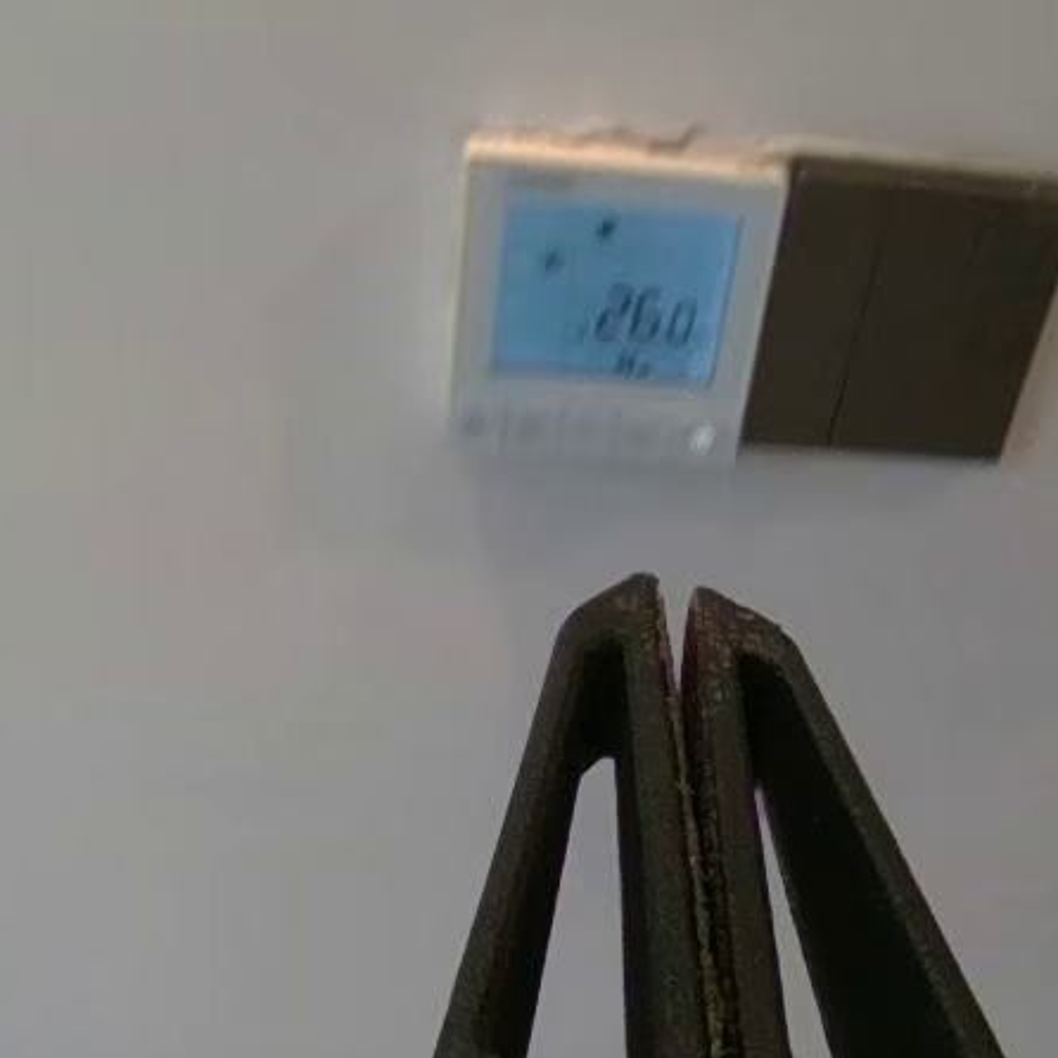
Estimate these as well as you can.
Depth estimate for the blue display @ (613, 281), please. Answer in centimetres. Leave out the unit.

41.6

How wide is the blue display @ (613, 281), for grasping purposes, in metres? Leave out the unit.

0.063

